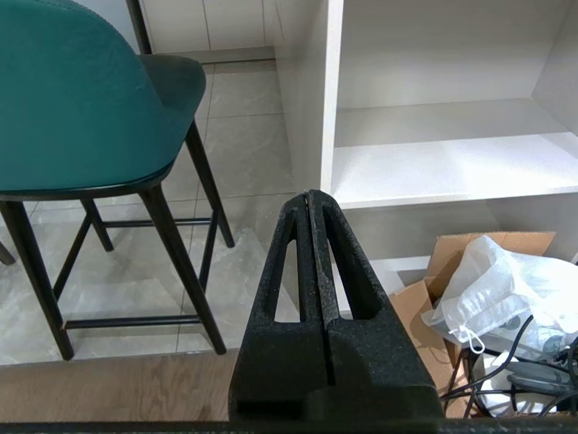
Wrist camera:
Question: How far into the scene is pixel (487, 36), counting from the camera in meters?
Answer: Roughly 0.847 m.

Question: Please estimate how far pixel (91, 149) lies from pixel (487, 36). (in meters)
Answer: Roughly 0.827 m in a straight line.

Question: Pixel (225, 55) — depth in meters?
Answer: Estimated at 2.252 m.

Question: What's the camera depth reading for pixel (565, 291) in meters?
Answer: 0.624 m or so.

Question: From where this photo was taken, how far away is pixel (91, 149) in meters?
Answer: I'd say 0.542 m.

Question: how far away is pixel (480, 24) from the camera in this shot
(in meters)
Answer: About 0.828 m.

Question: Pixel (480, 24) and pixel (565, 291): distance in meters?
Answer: That's roughly 0.563 m.

